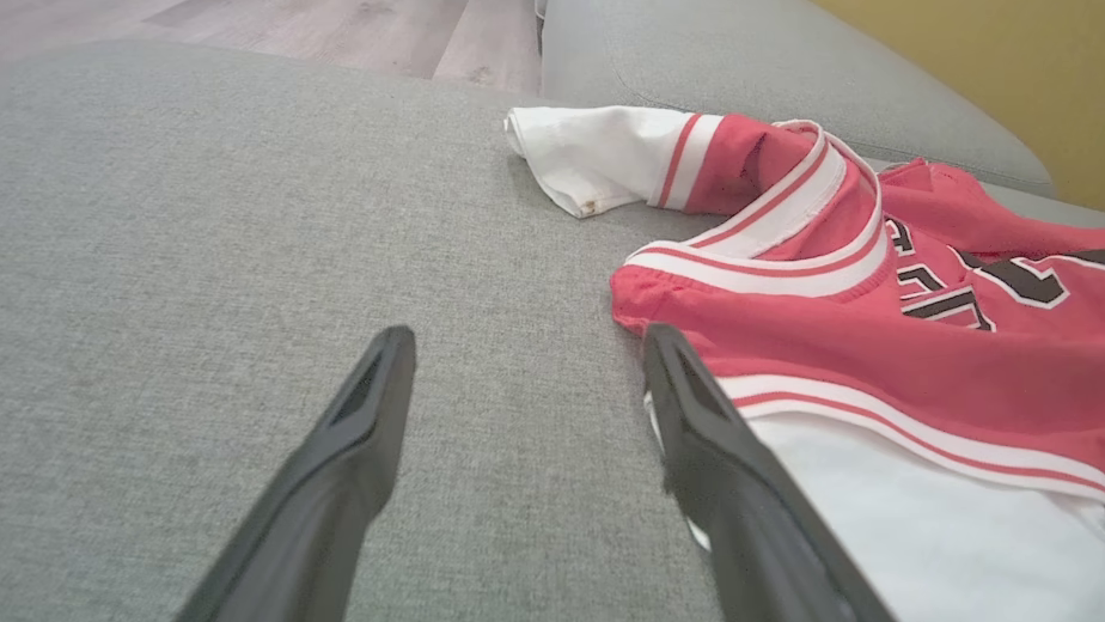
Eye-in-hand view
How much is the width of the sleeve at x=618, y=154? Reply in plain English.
That'd be about 4.4 cm.
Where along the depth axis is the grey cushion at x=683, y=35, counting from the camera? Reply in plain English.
About 70.7 cm from the camera.
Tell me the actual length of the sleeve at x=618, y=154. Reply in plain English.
I'd put the sleeve at x=618, y=154 at 11.8 cm.
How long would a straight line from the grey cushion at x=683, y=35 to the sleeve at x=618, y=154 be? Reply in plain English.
53.3 cm or so.
